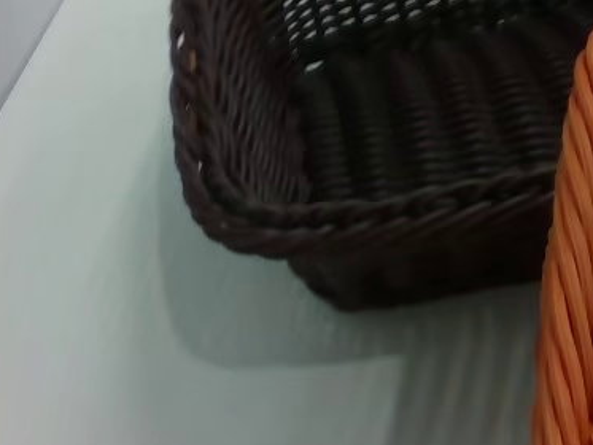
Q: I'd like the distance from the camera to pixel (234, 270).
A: around 478 mm
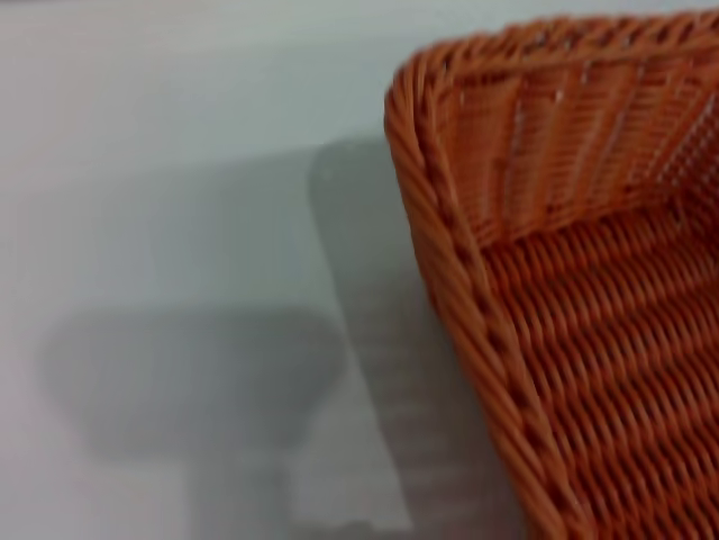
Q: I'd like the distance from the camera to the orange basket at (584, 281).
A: around 341 mm
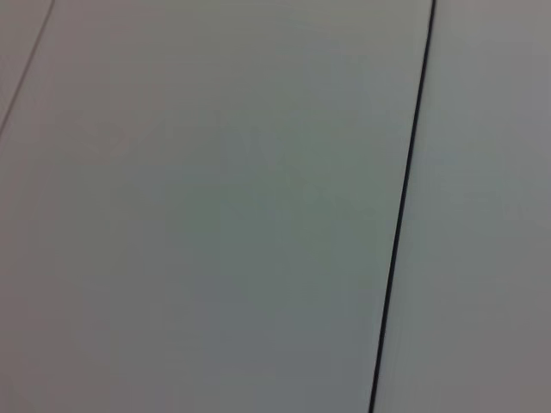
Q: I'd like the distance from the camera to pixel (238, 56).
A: around 516 mm
